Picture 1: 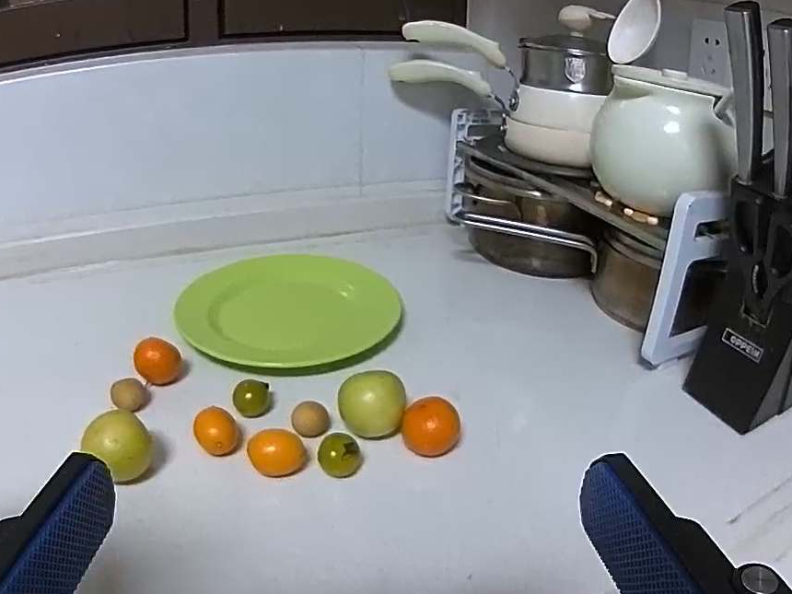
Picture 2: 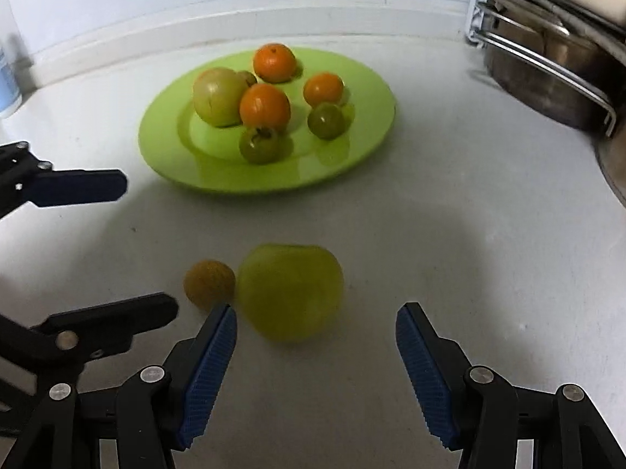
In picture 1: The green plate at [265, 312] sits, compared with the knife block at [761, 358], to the left in the photo.
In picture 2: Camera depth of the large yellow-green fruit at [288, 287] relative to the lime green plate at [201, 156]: closer.
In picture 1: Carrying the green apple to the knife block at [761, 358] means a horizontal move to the right in the frame.
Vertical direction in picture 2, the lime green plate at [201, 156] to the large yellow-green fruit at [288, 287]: down.
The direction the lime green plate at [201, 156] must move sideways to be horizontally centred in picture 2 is right.
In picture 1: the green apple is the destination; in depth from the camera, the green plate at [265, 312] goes closer
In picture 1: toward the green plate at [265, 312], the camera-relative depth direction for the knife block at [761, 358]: farther
